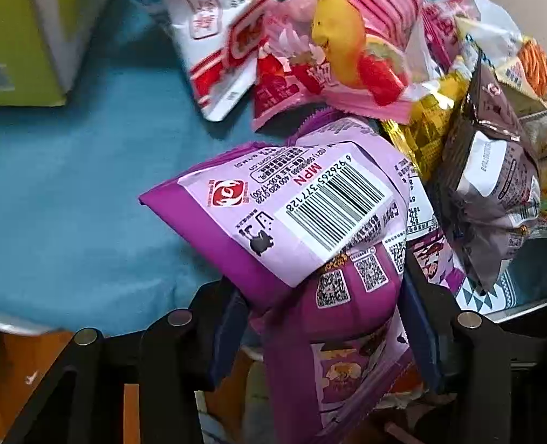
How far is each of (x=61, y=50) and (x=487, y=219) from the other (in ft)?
0.90

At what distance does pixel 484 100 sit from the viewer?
0.17 metres

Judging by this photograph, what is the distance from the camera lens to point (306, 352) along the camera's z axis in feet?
0.33

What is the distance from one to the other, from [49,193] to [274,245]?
169 mm

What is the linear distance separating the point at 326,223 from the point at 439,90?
0.17 m

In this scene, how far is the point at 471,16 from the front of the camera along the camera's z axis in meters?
0.24

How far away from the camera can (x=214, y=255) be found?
0.309 feet

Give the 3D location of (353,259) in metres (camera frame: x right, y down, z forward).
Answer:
(0.023, 0.012, 0.096)

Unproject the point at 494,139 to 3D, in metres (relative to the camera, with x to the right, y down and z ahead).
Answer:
(0.128, -0.045, 0.159)

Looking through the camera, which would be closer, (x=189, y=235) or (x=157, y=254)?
(x=189, y=235)

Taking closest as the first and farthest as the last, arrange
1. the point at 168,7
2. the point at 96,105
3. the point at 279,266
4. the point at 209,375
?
the point at 209,375
the point at 279,266
the point at 168,7
the point at 96,105

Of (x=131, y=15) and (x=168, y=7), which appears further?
(x=131, y=15)

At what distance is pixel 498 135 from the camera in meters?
0.16

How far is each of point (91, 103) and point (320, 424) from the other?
223mm

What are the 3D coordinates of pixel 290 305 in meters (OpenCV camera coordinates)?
(0.005, 0.026, 0.103)

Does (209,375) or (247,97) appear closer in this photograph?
(209,375)

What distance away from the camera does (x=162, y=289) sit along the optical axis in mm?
187

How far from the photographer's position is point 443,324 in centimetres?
7.4

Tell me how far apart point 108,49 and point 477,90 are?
0.857 ft

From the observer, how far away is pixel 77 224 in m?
0.18

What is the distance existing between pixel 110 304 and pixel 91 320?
0.02 m

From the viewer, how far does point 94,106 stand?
0.19m

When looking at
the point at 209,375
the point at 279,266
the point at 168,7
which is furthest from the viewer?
the point at 168,7
